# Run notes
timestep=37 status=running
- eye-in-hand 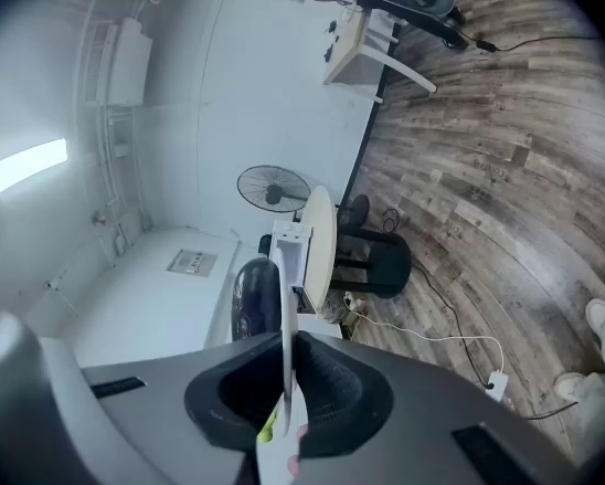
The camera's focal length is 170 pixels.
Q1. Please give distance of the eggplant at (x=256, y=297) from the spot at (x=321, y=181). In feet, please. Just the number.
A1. 7.5

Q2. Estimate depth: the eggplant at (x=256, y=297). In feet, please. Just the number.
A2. 0.4

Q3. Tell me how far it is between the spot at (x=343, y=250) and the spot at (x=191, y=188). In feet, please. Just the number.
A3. 7.6

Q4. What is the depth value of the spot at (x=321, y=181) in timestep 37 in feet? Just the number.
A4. 7.2

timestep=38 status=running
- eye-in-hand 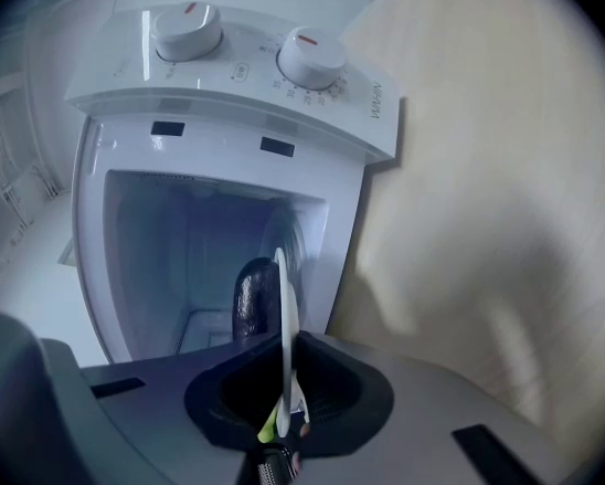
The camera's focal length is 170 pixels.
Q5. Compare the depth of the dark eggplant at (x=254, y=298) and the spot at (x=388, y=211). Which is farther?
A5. spot at (x=388, y=211)

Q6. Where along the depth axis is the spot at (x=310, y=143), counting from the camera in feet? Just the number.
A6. 0.4

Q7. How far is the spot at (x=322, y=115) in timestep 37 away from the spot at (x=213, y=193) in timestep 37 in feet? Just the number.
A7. 5.8

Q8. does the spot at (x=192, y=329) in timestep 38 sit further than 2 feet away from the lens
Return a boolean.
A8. false

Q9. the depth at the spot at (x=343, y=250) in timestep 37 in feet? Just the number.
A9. 7.2

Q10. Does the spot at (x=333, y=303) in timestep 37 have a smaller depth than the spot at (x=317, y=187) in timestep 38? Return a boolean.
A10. false

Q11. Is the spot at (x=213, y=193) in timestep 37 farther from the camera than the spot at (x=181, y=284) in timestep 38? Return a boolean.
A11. true

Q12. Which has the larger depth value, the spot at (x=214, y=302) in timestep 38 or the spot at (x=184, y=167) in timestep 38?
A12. spot at (x=214, y=302) in timestep 38

